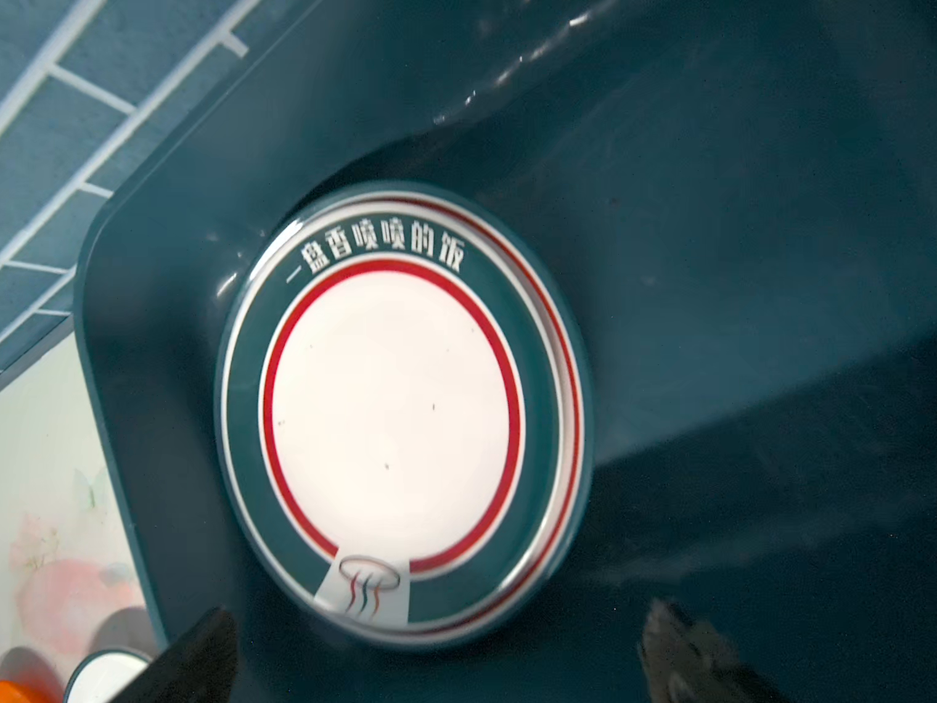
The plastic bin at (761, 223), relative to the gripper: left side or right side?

I'm going with right.

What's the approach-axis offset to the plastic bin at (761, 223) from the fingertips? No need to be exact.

4 in along the approach axis.

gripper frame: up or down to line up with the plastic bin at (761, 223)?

Move up.

